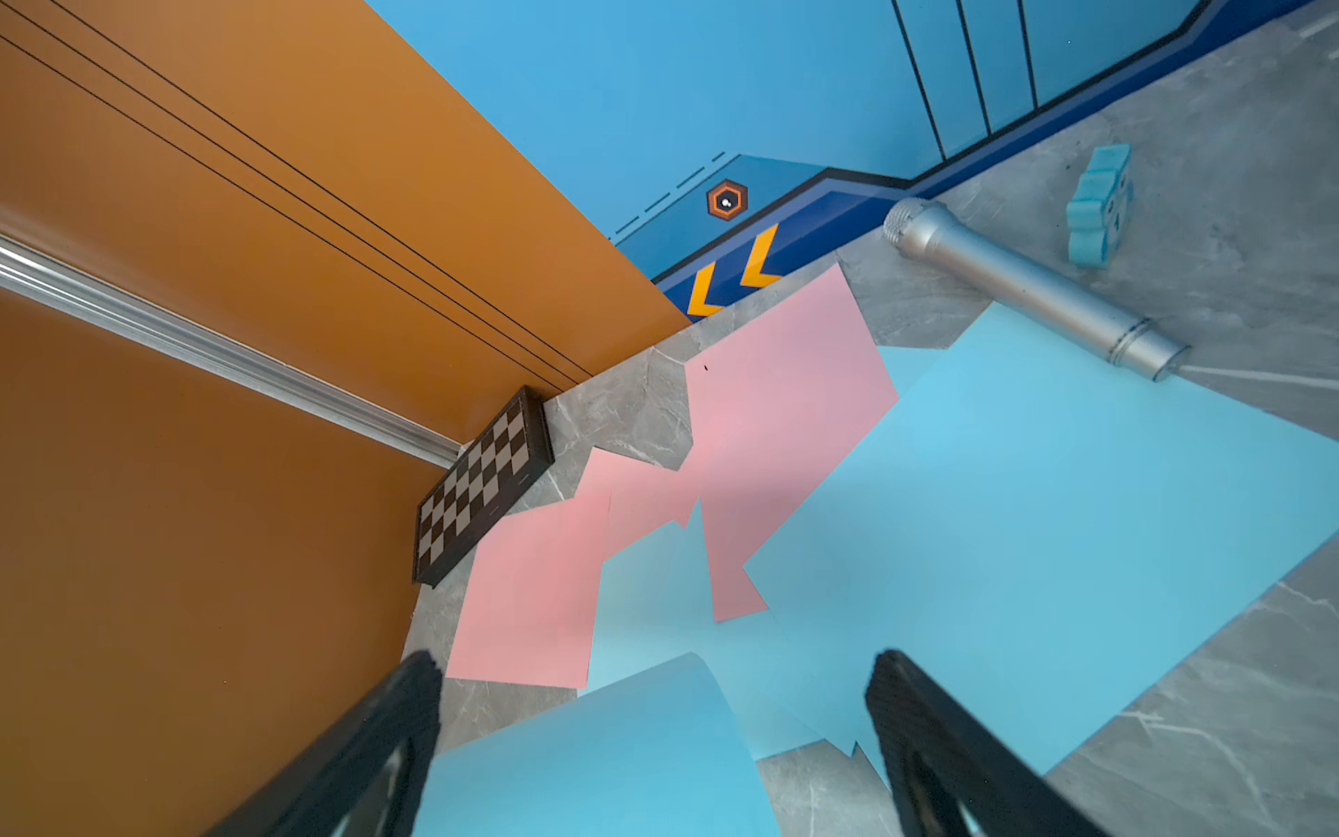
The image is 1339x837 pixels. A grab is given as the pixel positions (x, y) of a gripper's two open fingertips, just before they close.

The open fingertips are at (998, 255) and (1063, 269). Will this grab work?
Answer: No

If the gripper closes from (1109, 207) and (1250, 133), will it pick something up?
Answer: No

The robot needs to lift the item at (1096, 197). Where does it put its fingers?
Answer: [[1034, 254], [1166, 160]]

